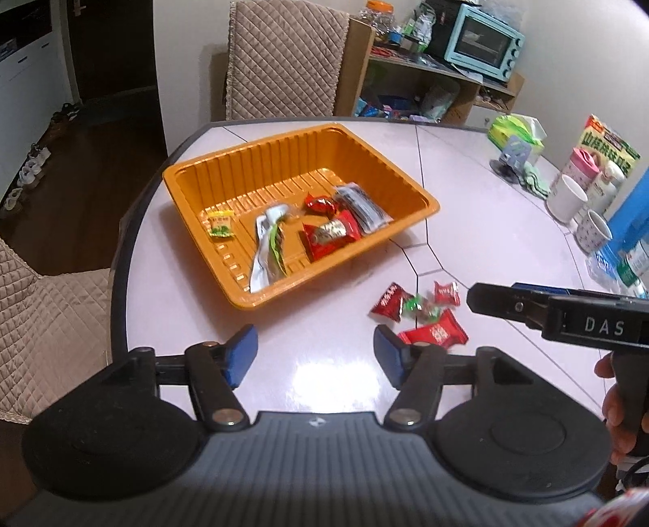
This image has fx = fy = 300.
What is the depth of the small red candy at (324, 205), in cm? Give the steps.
Physical span: about 4.4 cm
Edges: (304, 200), (337, 209)
Span in the image = sqrt((337 - 304)^2 + (209 - 200)^2) = 34 px
Distance from the camera = focal length * physical span / span in the image = 300 * 4.4 / 34 = 38.8 cm
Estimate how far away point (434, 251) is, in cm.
39.7
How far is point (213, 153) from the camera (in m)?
0.348
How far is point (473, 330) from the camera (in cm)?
32.7
